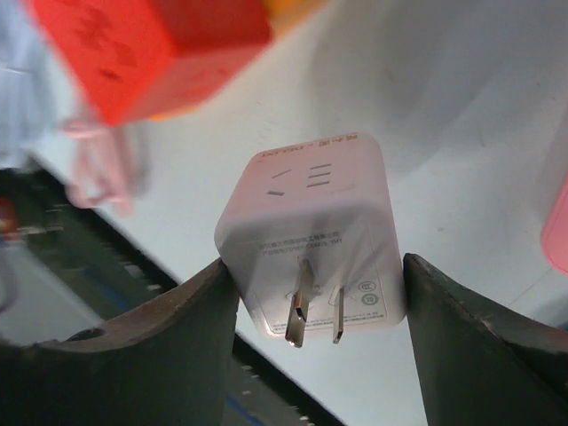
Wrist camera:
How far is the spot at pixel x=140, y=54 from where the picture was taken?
0.137 metres
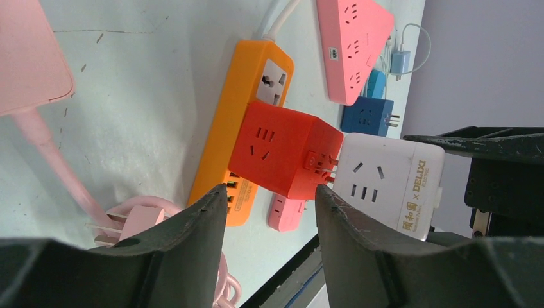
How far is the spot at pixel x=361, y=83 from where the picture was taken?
0.379 metres
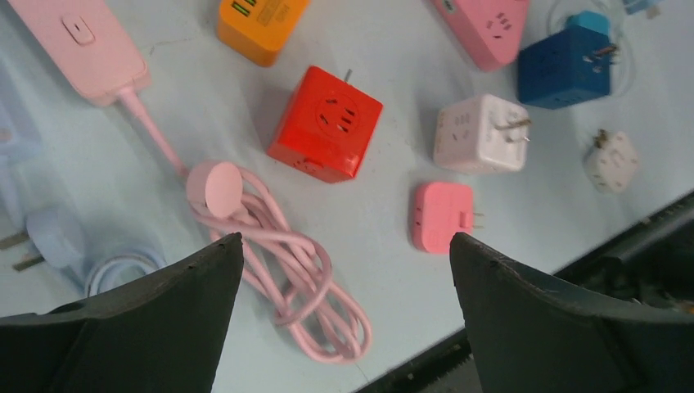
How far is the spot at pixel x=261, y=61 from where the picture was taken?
0.271 metres
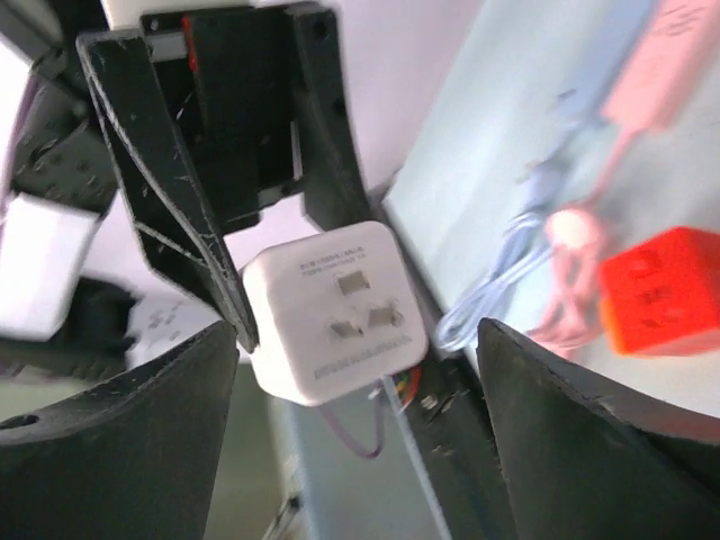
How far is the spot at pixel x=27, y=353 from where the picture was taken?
0.408 metres
